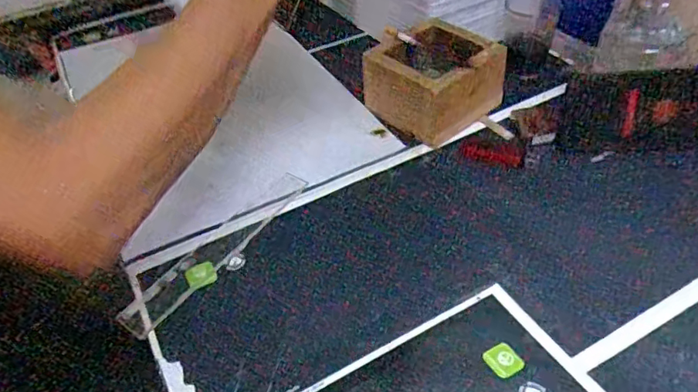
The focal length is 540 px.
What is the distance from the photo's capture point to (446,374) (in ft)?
1.370

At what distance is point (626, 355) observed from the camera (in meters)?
0.421

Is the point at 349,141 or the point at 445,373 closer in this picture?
the point at 445,373

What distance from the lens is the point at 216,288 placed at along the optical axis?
493 millimetres

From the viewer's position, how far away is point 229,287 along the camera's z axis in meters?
0.494

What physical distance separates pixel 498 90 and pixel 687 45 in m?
0.209

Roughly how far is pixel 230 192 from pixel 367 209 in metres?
0.150

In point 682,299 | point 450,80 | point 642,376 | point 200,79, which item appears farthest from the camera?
point 450,80

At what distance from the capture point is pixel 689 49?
0.609m

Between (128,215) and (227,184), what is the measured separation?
0.816 ft

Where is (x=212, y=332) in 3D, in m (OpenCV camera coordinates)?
(-0.115, 0.115, 0.460)

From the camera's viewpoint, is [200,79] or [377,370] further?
[377,370]

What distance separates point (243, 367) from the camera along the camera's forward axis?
434 millimetres

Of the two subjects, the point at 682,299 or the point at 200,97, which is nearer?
the point at 200,97

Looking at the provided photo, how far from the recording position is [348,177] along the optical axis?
22.89 inches

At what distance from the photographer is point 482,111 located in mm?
646

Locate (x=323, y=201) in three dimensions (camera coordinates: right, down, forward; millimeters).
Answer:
(-26, 5, 554)

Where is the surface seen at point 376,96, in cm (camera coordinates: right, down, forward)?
(3.3, -12.0, 65.7)

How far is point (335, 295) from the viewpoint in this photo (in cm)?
48.2

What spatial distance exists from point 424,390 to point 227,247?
0.231 meters

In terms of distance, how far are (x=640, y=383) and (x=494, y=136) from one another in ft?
0.994

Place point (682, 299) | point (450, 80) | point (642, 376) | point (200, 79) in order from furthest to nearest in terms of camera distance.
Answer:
point (450, 80)
point (682, 299)
point (642, 376)
point (200, 79)

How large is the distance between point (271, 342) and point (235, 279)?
0.263 feet
